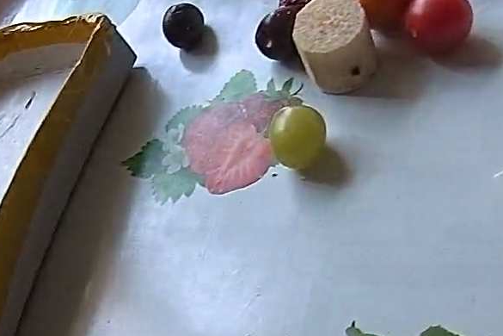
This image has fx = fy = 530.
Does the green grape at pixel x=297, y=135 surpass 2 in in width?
no
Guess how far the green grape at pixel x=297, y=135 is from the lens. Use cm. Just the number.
20.9
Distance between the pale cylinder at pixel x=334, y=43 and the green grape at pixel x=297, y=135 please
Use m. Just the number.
0.045
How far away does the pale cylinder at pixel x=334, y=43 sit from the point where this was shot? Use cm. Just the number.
21.5
